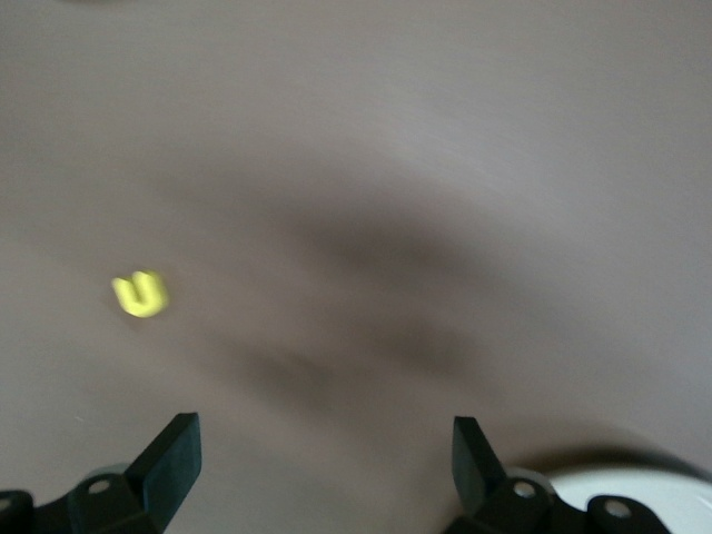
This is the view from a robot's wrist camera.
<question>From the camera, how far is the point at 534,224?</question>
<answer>Roughly 21.7 cm</answer>
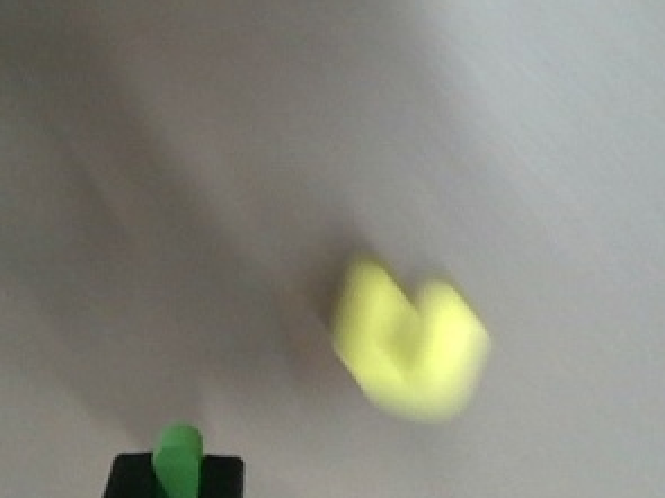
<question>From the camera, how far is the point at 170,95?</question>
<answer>Roughly 16.7 cm</answer>
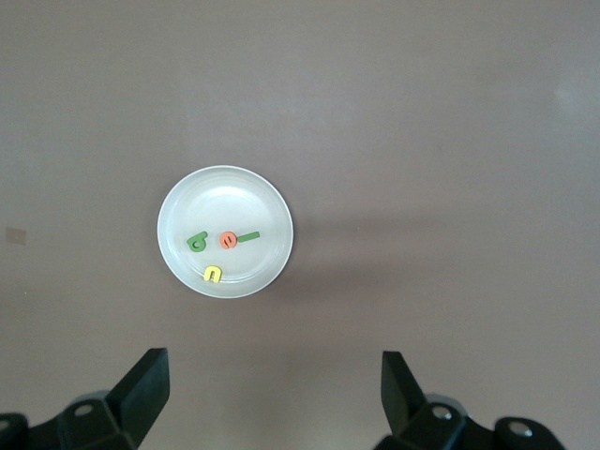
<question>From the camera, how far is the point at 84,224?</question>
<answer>Roughly 55.2 cm</answer>
